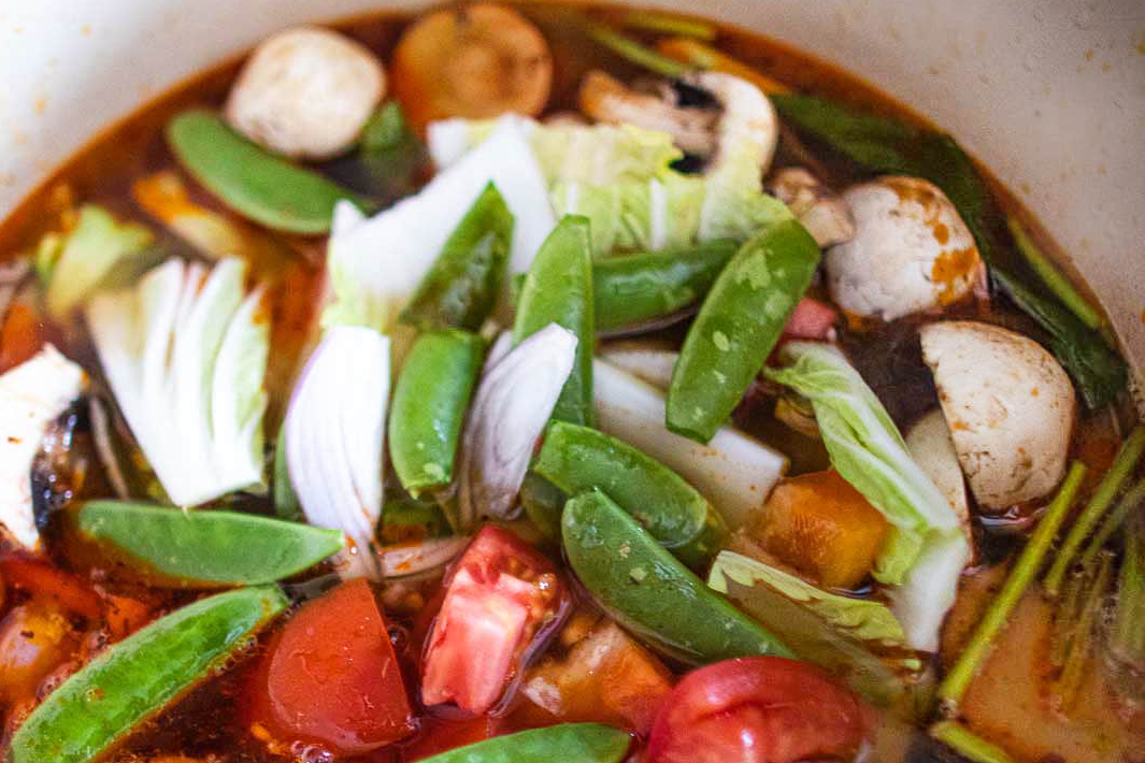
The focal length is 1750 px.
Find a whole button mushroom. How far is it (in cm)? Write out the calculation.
Position in the image: (1002, 411)
Endpoints: (963, 324), (1039, 500)
Apparent size = sqrt((1039 - 963)**2 + (500 - 324)**2) = 192 px
Physical size ~ 3.9 cm
Distance = focal length * physical size / apparent size = 1750 * 3.9 / 192 = 35.5 cm
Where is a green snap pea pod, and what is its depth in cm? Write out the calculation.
Position in the image: (575, 312)
Endpoints: (547, 536), (567, 215)
Apparent size = sqrt((567 - 547)**2 + (536 - 215)**2) = 322 px
Physical size ~ 6.7 cm
Distance = focal length * physical size / apparent size = 1750 * 6.7 / 322 = 36.4 cm
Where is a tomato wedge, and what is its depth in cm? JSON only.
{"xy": [741, 737], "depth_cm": 31.9}
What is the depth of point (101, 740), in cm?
34.5
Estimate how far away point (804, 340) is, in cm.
37.5
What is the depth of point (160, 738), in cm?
34.9
